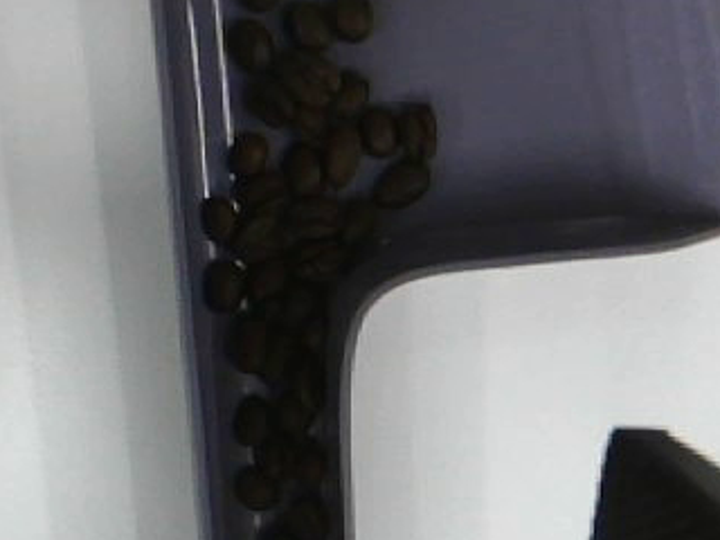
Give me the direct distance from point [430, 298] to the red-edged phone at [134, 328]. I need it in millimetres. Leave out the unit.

no red-edged phone in view

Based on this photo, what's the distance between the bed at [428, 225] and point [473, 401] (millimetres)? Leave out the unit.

no bed in view

Can you see the coffee bean?

yes

